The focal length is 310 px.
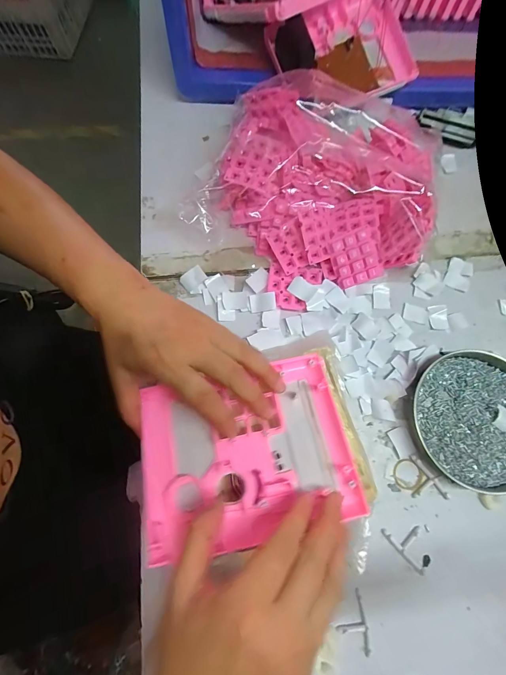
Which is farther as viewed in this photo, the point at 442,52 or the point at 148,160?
the point at 148,160

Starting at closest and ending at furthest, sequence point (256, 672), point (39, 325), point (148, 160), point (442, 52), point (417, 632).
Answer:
point (256, 672) < point (417, 632) < point (39, 325) < point (442, 52) < point (148, 160)

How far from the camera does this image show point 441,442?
1.035 feet

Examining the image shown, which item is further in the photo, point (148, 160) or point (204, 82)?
point (148, 160)

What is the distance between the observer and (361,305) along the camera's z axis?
1.184 ft

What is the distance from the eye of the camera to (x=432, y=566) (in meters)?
0.293

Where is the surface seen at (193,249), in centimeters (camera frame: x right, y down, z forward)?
(-7.1, -10.5, 36.9)

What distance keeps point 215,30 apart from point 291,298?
412 millimetres

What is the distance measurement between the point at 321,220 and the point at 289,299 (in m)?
0.092

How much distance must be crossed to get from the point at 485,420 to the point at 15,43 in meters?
2.002

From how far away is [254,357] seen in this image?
259 millimetres

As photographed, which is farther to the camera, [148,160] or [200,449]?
[148,160]

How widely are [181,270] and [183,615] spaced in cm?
30.3

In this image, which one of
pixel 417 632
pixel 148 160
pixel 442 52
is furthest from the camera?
pixel 148 160

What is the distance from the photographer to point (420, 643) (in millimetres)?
276

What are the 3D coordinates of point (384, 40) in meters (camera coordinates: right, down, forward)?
(0.167, -0.379, 0.393)

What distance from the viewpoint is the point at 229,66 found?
1.393ft

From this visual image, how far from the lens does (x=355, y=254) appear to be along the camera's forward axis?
33.9 centimetres

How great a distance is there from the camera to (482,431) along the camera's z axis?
12.53 inches

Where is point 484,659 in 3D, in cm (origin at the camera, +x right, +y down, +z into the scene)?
(20.6, 28.7, 27.5)

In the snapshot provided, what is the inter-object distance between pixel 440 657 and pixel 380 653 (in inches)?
2.12

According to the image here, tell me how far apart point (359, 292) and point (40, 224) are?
326 millimetres

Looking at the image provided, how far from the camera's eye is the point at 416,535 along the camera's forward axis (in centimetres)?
29.8
